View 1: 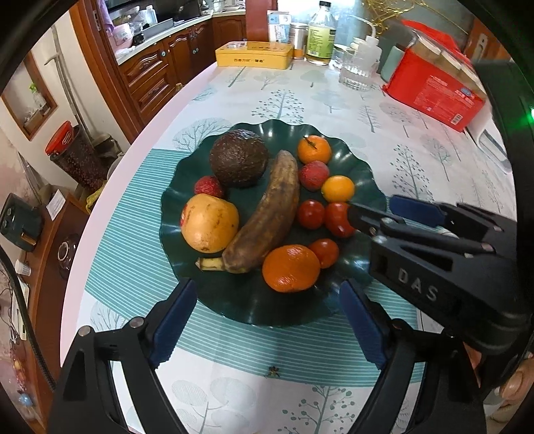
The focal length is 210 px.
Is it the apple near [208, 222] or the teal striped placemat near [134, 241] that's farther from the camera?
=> teal striped placemat
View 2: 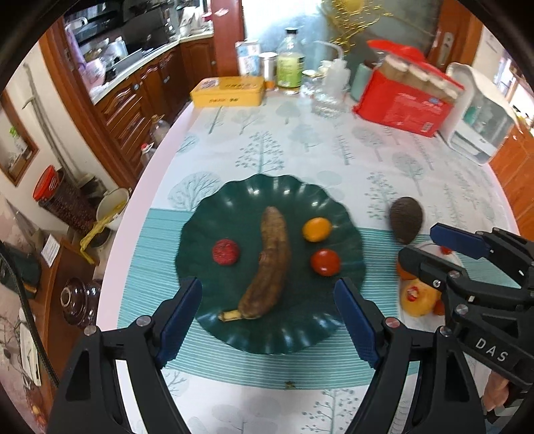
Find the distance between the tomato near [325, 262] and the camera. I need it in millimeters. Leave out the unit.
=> 236
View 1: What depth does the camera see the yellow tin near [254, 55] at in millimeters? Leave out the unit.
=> 359
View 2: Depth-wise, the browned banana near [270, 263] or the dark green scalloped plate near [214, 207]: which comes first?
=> browned banana
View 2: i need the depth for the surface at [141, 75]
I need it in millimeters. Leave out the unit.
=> 938
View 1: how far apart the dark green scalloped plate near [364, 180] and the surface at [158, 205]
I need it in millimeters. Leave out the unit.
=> 250
